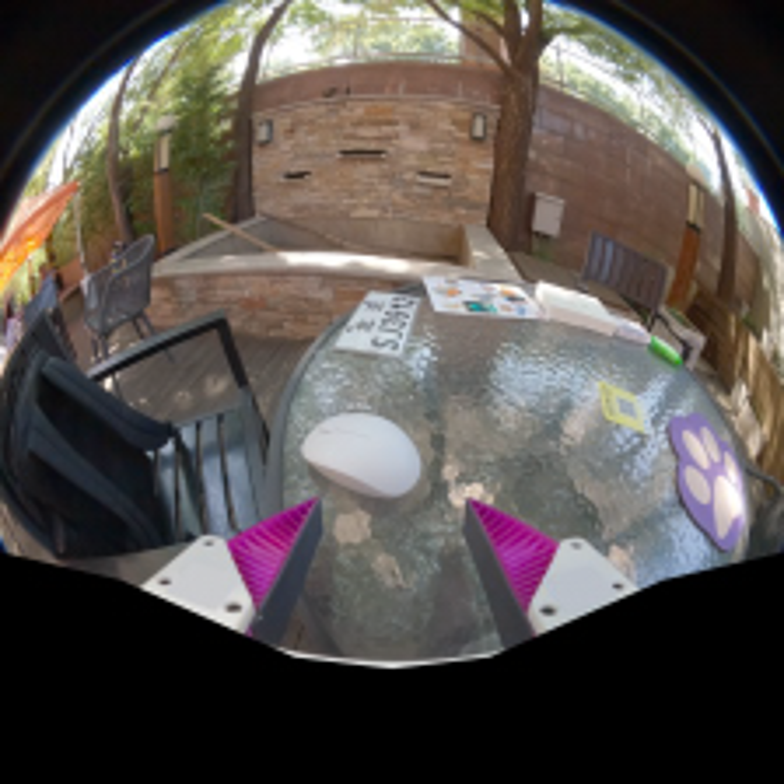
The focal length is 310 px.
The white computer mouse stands 35 millimetres high.
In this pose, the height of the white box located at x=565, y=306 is 30 millimetres.
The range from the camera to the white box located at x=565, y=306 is 480 millimetres.
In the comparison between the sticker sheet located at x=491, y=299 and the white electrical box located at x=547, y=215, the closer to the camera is the sticker sheet.
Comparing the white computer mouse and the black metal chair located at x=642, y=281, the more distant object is the black metal chair.
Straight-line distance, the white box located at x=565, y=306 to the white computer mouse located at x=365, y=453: 470 millimetres.
